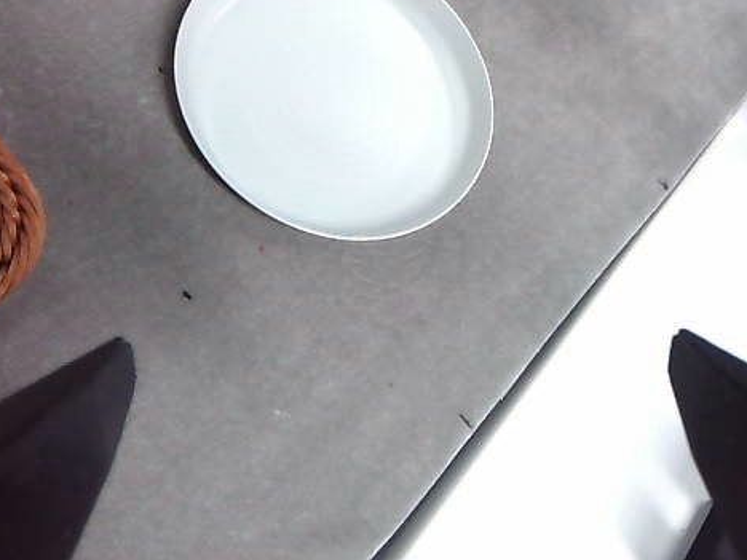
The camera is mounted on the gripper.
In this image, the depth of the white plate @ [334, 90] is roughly 42.4cm.
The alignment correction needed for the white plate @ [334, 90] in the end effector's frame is 4.2cm left and 2.8cm down.
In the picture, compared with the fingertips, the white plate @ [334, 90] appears higher.
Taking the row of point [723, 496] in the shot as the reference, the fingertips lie above it.
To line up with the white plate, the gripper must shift left.
